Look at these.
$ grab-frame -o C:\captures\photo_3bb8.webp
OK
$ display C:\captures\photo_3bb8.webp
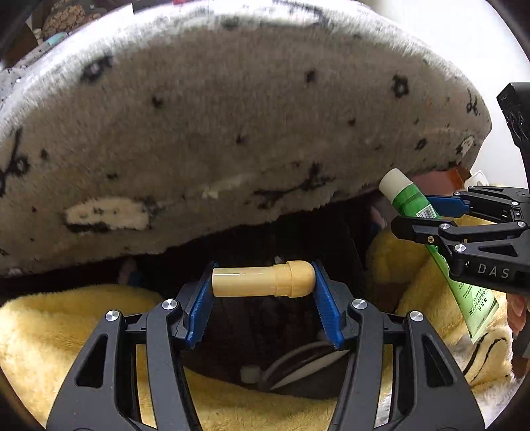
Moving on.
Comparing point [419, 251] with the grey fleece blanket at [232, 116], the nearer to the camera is the grey fleece blanket at [232, 116].
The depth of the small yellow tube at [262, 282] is 10.1 cm.
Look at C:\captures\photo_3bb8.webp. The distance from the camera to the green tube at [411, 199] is 13.1 cm.
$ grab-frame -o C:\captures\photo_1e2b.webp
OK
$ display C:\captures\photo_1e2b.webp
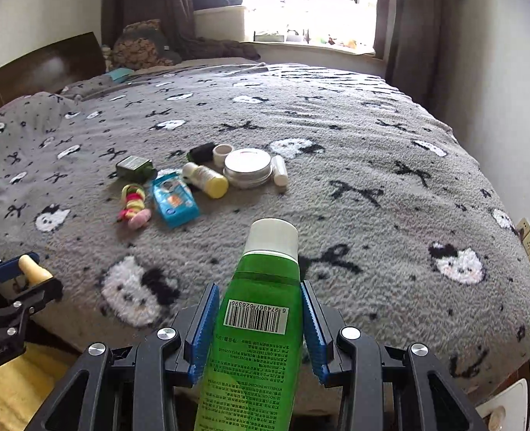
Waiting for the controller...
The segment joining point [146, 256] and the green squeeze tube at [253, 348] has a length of 19.4 cm.
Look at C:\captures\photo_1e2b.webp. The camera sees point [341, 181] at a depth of 33.6 cm.
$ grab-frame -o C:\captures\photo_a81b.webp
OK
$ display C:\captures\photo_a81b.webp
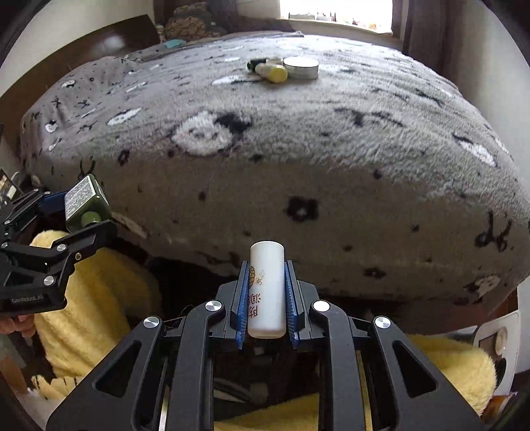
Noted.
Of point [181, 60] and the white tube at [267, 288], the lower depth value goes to the white tube at [267, 288].
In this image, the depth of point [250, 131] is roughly 19.0 cm.
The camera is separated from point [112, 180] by 23.4 cm.
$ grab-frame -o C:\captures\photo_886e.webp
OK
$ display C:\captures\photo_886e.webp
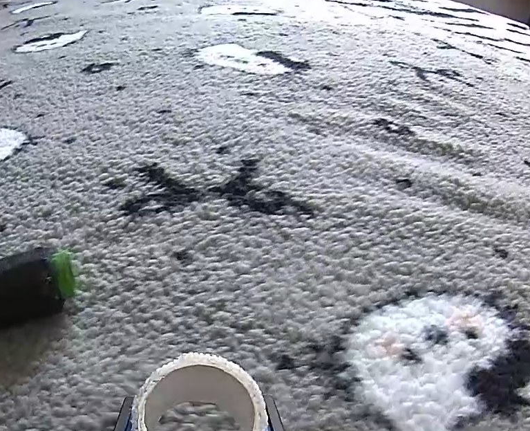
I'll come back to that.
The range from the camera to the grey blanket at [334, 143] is 25.8 cm.
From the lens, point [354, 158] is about 24.5 cm away.
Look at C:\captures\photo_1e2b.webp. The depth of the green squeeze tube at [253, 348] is 8.3 cm.
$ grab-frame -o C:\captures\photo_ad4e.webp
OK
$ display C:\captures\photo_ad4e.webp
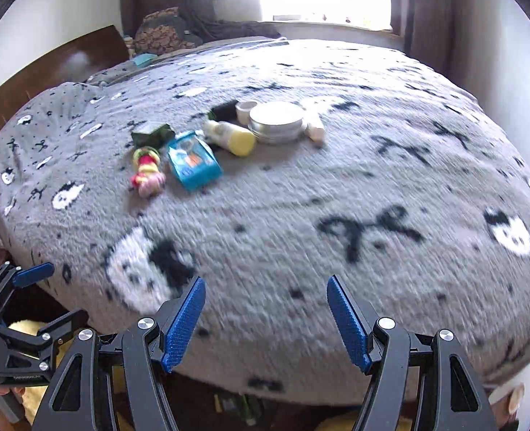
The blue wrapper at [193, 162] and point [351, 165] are 16.3 cm apart.
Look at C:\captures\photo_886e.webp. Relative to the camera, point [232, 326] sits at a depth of 15.3 cm.
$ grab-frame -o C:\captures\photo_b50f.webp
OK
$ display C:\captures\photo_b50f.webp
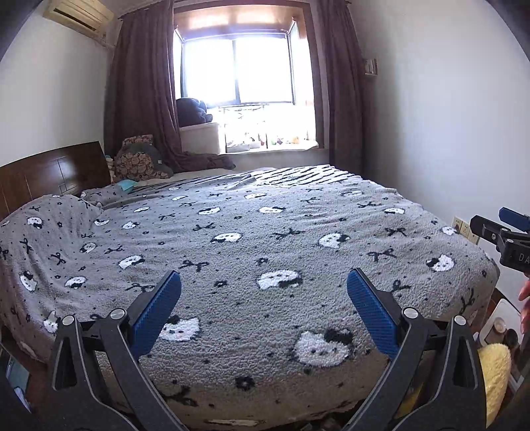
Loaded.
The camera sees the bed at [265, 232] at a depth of 61.8 cm.
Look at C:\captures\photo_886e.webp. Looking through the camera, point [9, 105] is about 30.3 cm away.
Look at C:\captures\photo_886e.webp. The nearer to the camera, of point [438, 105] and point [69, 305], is point [69, 305].
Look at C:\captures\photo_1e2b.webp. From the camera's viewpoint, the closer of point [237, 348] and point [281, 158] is point [237, 348].
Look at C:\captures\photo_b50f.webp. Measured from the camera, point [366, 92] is 160.9 cm away.
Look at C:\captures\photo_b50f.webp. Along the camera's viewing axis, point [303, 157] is 187.6 cm out.
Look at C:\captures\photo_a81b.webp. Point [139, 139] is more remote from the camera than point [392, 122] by 4.1 cm.
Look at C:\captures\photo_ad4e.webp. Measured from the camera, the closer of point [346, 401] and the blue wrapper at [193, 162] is point [346, 401].
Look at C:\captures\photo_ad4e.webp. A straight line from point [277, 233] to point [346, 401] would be 13.6 cm long.
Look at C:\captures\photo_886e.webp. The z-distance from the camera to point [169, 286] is 16.4 cm.
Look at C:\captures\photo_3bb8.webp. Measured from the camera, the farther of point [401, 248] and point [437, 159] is point [401, 248].
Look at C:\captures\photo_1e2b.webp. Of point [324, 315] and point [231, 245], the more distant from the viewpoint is point [231, 245].
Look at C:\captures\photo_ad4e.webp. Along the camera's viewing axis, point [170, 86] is 51.9 cm out.
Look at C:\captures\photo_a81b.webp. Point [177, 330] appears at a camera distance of 6.4 cm.
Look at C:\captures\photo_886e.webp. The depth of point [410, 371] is 14.4 cm.
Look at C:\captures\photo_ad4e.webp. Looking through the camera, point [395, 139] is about 23.7 cm away.
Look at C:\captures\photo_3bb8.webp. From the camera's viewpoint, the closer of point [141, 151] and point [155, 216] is point [141, 151].
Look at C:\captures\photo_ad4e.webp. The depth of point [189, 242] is 16.7 cm.
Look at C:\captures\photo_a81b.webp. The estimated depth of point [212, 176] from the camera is 19.0 cm.
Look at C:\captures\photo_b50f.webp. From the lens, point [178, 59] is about 185.3 cm away.
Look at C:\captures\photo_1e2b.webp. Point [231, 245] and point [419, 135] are 53.9 cm apart.
